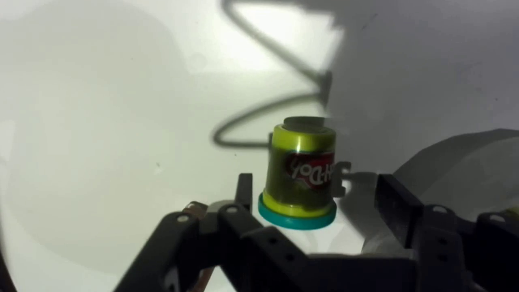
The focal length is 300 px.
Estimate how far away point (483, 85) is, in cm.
17.0
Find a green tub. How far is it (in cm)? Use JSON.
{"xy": [302, 174], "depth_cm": 16.7}
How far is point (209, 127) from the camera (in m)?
0.216
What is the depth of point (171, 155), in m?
0.232
